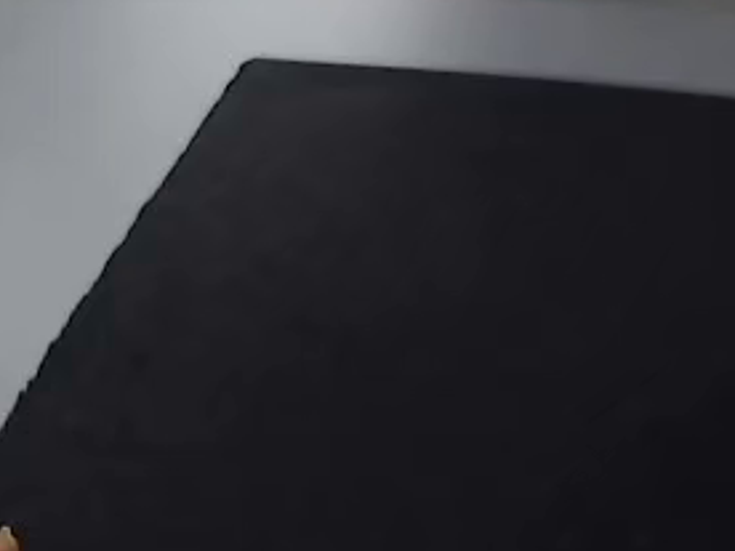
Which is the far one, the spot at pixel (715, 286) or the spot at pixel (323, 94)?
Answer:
The spot at pixel (323, 94), by depth.
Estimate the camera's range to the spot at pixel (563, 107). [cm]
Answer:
Approximately 84.2 cm.
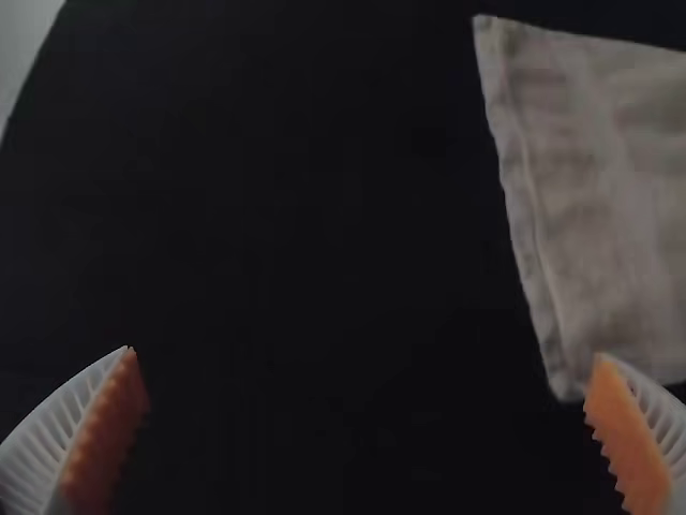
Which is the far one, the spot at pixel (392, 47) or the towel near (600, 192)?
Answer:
The spot at pixel (392, 47), by depth.
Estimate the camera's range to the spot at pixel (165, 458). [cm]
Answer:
Approximately 23.4 cm.
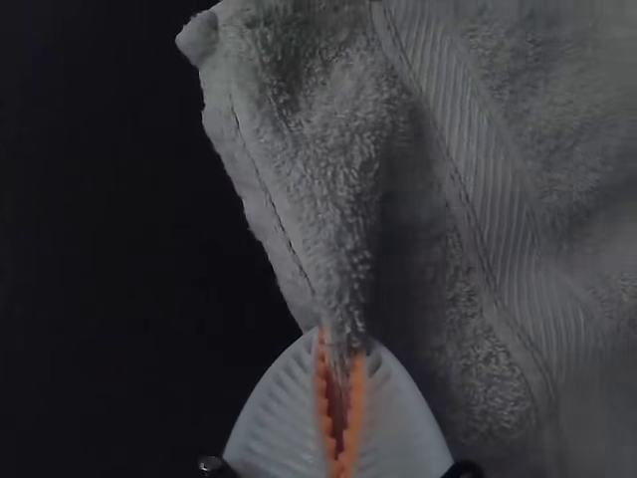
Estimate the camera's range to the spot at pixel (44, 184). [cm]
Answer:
Approximately 13.3 cm.
